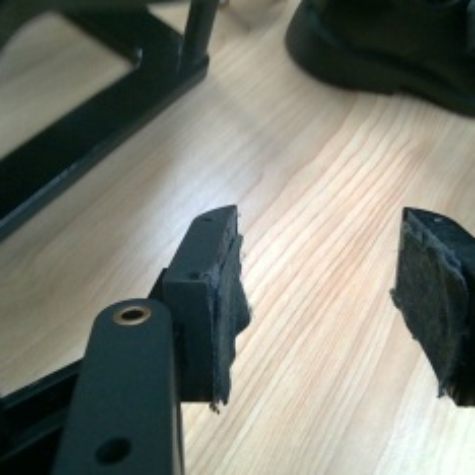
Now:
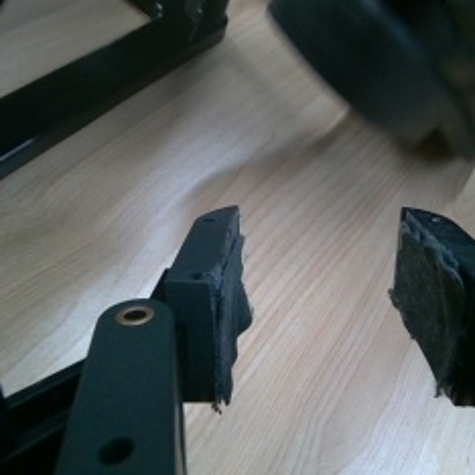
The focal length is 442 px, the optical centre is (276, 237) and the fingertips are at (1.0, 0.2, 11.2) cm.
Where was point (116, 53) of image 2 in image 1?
[99, 106]
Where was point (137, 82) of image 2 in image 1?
[121, 134]
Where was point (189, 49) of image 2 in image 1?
[172, 93]
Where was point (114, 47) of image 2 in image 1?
[97, 100]
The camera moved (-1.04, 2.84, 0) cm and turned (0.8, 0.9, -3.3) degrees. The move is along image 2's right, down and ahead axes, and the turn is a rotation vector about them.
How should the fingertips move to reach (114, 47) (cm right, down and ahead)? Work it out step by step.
In image 1: (97, 100)
Lens distortion: small
Without the rotation = (97, 100) rotated by (-0.8, -0.9, 3.3) degrees = (98, 96)
Parallax in y = 96 - 47 = 49 px
Pixels from centre = 96 - 237 = -141 px
Depth = (focal length · move down - pixels from centre · move ahead) / parallax = (442 · 2.84 - (-141) · 0) / 49 = (1255.28 - 0) / 49 = 1255.28 / 49 = 25.6 cm
Right of the camera = (x - centre x) · depth / focal length = (114 - 276) · 25.6 / 442 = -9.4 cm
Down from the camera = (y - centre y) · depth / focal length = (47 - 237) · 25.6 / 442 = -11.0 cm
Offset = (right, down, depth) - fingertips = (-9.4, -11.0, 25.6) - (1.0, 0.2, 11.2) = (-10.4, -11.2, 14.4) cm
Would the fingertips close on that exact spot? no
